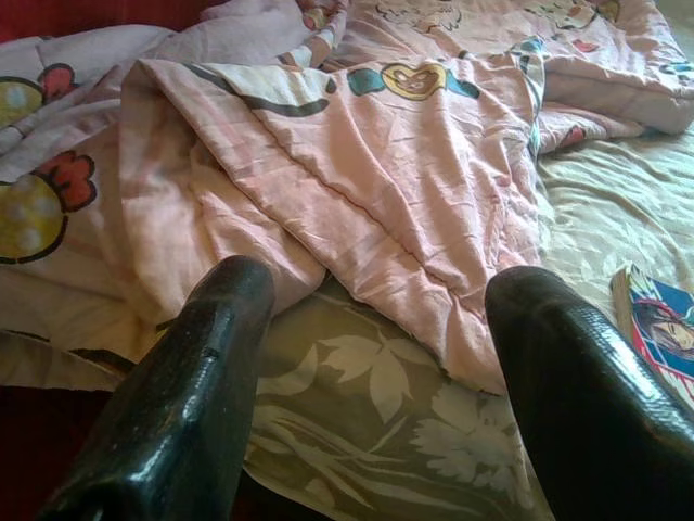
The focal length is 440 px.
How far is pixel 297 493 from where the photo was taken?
0.399 meters

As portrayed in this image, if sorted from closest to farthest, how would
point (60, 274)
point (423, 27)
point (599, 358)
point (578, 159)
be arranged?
1. point (599, 358)
2. point (60, 274)
3. point (578, 159)
4. point (423, 27)

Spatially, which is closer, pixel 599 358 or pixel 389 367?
pixel 599 358

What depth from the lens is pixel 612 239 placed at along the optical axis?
43.5 centimetres

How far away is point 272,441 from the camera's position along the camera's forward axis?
366mm

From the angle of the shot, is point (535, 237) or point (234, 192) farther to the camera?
point (535, 237)

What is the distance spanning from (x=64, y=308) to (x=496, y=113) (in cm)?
41.1

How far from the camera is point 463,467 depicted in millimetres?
317

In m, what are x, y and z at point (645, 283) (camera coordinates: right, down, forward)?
(0.262, 0.018, 0.376)

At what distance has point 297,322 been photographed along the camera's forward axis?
0.317 metres

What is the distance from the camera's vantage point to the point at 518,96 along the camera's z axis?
17.92 inches

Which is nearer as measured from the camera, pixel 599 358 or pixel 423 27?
pixel 599 358

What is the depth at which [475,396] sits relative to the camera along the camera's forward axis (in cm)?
30.3

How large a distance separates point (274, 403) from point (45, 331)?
16.8cm

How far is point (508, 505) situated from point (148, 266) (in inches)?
11.97

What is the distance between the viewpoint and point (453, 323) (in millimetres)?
296

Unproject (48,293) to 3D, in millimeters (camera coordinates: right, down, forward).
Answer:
(-198, 20, 290)

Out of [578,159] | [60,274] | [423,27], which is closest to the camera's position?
[60,274]

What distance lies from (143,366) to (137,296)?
23.3 cm

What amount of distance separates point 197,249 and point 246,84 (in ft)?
0.462

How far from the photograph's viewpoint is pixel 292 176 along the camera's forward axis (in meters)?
0.328

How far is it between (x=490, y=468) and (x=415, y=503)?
0.078 meters

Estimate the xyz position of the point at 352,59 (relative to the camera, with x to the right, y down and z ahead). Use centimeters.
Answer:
(0.9, -26.0, 55.3)
